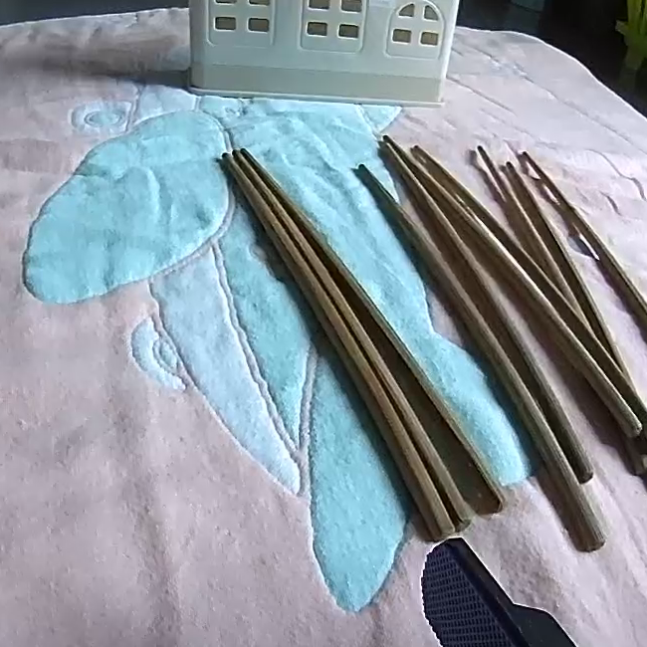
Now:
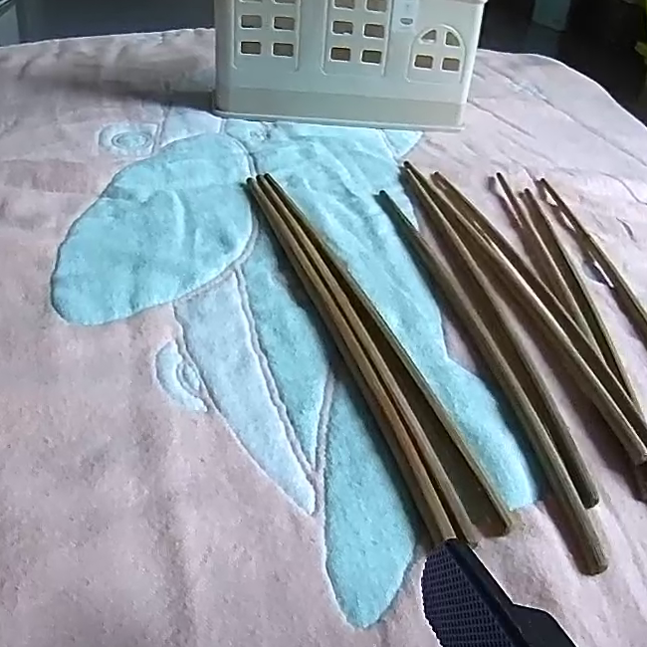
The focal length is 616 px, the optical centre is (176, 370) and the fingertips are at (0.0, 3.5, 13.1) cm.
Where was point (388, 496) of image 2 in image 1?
[376, 473]
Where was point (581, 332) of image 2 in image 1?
[569, 305]
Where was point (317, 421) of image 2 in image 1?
[300, 398]
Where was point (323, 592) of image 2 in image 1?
[312, 575]
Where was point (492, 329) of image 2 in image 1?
[477, 303]
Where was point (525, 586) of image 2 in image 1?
[521, 565]
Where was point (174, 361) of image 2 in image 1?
[150, 339]
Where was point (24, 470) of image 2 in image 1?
out of view
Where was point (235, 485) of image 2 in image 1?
[217, 465]
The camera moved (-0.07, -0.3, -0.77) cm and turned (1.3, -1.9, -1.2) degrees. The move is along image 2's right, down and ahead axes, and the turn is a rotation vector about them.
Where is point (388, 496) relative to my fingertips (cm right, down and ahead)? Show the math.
Same point in image 1: (376, 473)
Lens distortion: too large to triangulate
Depth by eye ≈ 19.6 cm
Right of the camera ≈ 7.2 cm
Down from the camera ≈ 4.2 cm
Offset = (right, down, depth) - fingertips = (7.2, 4.2, 19.6) - (0.0, 3.5, 13.1) = (7.2, 0.7, 6.5) cm
Between the fingers? no
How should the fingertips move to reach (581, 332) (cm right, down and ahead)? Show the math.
Same point in image 1: (569, 305)
Lens distortion: too large to triangulate
Depth by eye ≈ 23.8 cm
Right of the camera ≈ 18.6 cm
Down from the camera ≈ -1.7 cm
Offset = (right, down, depth) - fingertips = (18.6, -1.7, 23.8) - (0.0, 3.5, 13.1) = (18.6, -5.2, 10.7) cm
Between the fingers? no
